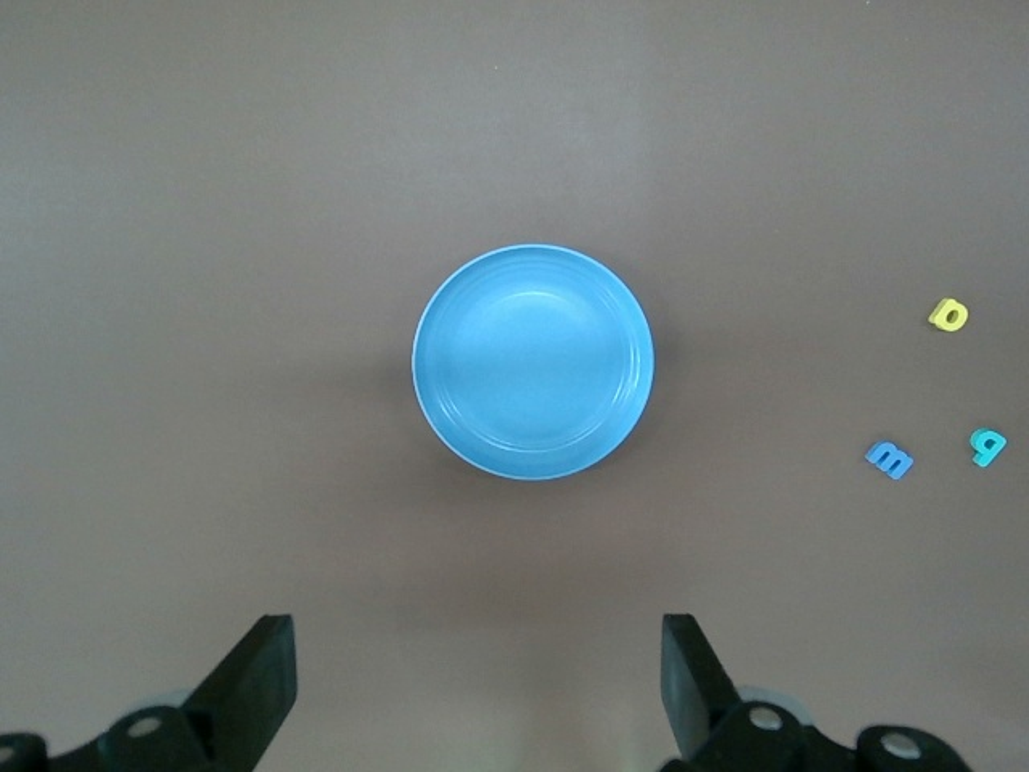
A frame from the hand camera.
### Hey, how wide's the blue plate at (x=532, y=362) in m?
0.196 metres

